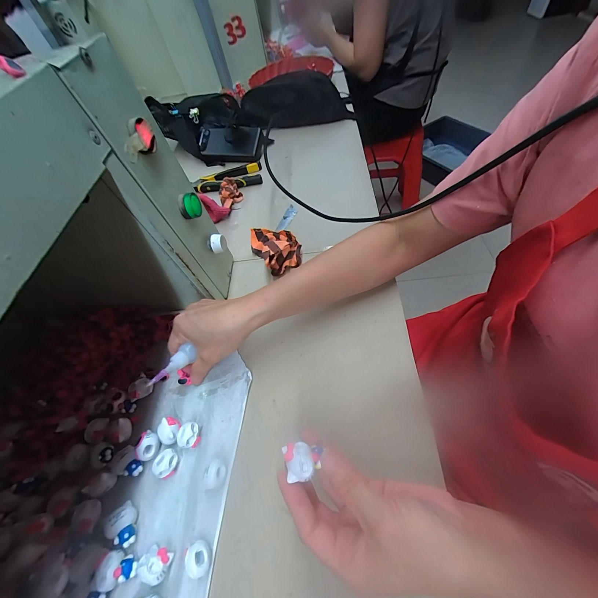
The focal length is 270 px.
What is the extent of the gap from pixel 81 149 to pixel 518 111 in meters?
0.330

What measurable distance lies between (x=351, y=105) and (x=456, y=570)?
2.829 ft

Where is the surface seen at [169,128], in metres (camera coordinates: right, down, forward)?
(-0.321, -0.422, 0.669)

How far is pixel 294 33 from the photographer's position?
113.7cm

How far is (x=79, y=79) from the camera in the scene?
194 mm

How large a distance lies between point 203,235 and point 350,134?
483 mm

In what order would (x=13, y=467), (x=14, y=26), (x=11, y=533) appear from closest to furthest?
(x=11, y=533), (x=13, y=467), (x=14, y=26)

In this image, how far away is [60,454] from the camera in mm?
292

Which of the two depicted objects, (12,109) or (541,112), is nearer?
(12,109)

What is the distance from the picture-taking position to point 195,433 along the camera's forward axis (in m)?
0.287

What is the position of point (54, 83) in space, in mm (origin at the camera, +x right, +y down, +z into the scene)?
(-162, -142, 179)

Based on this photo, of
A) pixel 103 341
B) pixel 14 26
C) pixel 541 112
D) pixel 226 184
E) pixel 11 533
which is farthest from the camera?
pixel 14 26

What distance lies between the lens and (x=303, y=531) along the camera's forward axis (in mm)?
187

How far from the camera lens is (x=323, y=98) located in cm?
66.4

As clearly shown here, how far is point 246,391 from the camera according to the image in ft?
1.065

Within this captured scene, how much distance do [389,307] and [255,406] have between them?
20.7 cm

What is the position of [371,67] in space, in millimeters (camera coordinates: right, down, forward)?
(229, -735, 858)

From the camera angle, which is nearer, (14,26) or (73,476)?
(73,476)

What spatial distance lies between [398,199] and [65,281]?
5.662ft

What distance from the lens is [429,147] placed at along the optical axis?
5.663ft

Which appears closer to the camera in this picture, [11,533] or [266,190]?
[11,533]

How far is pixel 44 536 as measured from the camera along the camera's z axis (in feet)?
0.802

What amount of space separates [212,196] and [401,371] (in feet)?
1.639
